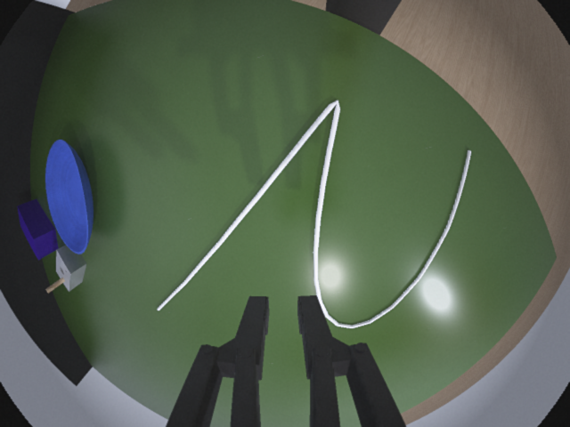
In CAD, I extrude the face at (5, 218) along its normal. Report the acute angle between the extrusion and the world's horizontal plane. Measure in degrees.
~0 deg.
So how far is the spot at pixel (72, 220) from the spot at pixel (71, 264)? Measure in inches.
~3 inches.
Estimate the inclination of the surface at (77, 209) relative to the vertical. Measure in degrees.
~88 deg.
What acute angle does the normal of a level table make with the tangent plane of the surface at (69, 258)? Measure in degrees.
~0 deg.
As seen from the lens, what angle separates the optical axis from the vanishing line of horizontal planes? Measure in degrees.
~72 deg.
